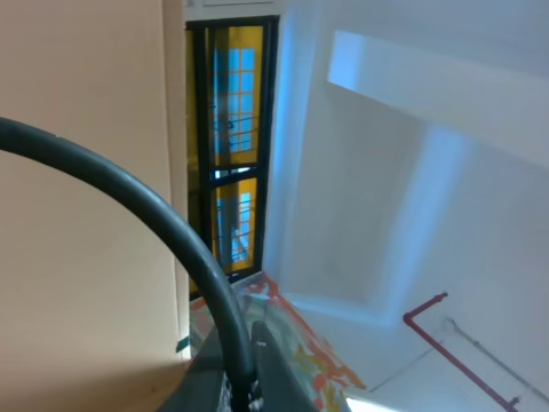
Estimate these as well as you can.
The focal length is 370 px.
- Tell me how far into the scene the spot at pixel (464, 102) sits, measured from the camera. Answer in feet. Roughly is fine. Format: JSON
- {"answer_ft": 6}
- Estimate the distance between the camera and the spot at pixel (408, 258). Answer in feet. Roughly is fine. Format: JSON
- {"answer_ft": 8}
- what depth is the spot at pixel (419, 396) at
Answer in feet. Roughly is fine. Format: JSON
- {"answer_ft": 8}
